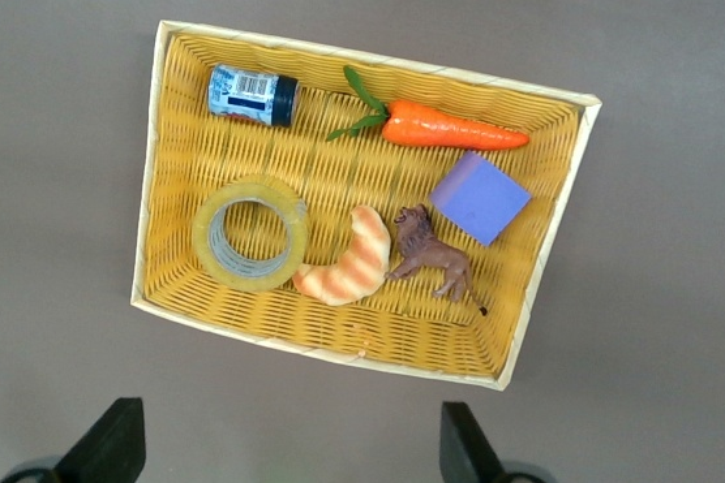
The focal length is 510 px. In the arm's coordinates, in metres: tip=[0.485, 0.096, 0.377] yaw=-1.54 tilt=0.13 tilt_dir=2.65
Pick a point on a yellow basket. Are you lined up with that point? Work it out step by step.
Yellow basket: pixel (400, 331)
Where the gripper would land: (339, 205)
Offset right in the image ≈ 0.063 m
Offset up in the image ≈ -0.131 m
Image right, in the arm's axes = (cos(yaw), sin(yaw)) = (cos(-1.54), sin(-1.54)) = (0.031, -1.000)
Image up, in the arm's axes = (-sin(yaw), cos(yaw)) = (1.000, 0.031)
Move = offset right × image right + offset up × image up = 0.063 × (0.031, -1.000) + (-0.131) × (1.000, 0.031) = (-0.129, -0.067) m
Target = tip + move = (0.485, 0.096) + (-0.129, -0.067) = (0.356, 0.029) m
Length of the move = √((-0.129)² + (-0.067)²) = 0.145 m
Lined up (within 0.02 m)? 0.145 ≥ 0.02, so no
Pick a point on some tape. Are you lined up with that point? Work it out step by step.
Tape: pixel (224, 263)
Where the gripper would land: (339, 205)
Offset right in the image ≈ -0.115 m
Offset up in the image ≈ -0.051 m
Image right, in the arm's axes = (cos(yaw), sin(yaw)) = (cos(-1.54), sin(-1.54)) = (0.031, -1.000)
Image up, in the arm's axes = (-sin(yaw), cos(yaw)) = (1.000, 0.031)
Move = offset right × image right + offset up × image up = -0.115 × (0.031, -1.000) + (-0.051) × (1.000, 0.031) = (-0.055, 0.113) m
Target = tip + move = (0.485, 0.096) + (-0.055, 0.113) = (0.430, 0.209) m
Length of the move = √((-0.055)² + 0.113²) = 0.126 m
Lined up (within 0.02 m)? 0.126 ≥ 0.02, so no
